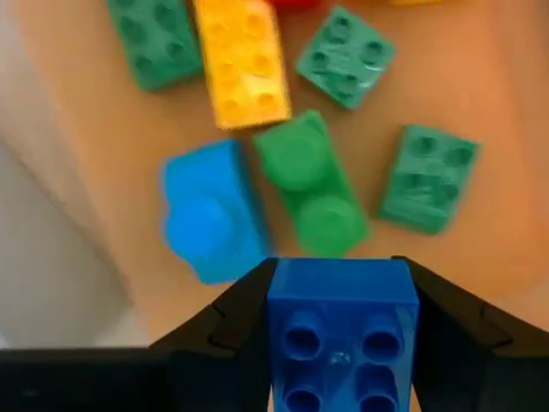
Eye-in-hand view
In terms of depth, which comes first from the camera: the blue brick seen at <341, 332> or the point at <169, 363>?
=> The point at <169, 363>.
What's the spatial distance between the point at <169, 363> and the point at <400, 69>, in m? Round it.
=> About 0.17 m.
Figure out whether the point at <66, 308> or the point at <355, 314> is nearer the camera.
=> The point at <355, 314>.
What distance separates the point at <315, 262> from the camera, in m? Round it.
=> About 0.09 m.
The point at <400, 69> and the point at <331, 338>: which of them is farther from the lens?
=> The point at <400, 69>.
